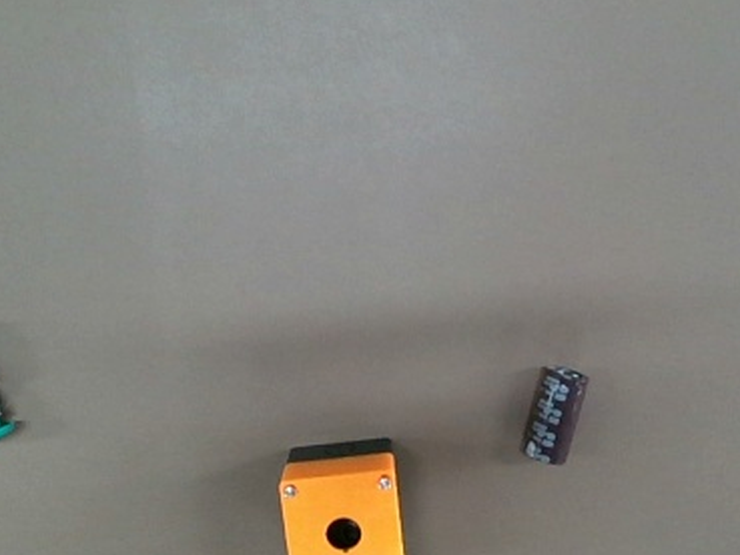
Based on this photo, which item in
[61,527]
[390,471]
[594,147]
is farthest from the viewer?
[61,527]

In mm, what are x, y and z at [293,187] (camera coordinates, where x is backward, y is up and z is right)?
(-513, 58, -49)

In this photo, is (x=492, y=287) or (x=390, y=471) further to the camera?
(x=492, y=287)

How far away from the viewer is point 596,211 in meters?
0.514

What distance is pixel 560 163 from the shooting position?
0.510 metres

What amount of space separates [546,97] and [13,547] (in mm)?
480

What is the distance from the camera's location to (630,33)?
0.499m

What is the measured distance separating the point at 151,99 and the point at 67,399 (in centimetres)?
20.9

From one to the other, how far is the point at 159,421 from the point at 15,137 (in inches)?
8.14

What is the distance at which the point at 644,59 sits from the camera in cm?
50.1

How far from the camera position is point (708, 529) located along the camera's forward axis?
546 millimetres

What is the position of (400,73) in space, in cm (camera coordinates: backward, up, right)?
(-50.3, 13.1, 2.0)

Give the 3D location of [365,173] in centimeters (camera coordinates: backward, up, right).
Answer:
(-51.1, 6.8, -0.2)

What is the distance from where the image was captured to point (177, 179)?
51.2 cm

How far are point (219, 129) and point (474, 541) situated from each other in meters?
0.335

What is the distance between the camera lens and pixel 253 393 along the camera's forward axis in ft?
1.745

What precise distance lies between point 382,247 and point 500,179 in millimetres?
90

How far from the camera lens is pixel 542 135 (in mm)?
508

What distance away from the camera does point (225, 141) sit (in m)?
0.509

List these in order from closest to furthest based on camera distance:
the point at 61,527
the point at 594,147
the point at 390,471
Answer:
the point at 390,471, the point at 594,147, the point at 61,527

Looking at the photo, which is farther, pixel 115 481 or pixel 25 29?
pixel 115 481

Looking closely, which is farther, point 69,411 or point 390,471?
point 69,411

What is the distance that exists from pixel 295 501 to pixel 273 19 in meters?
0.302
